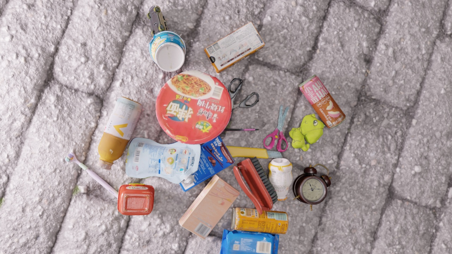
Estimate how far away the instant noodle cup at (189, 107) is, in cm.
84.4
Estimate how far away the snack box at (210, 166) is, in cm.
86.0
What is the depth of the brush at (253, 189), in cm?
84.9
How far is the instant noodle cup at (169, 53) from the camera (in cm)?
81.7
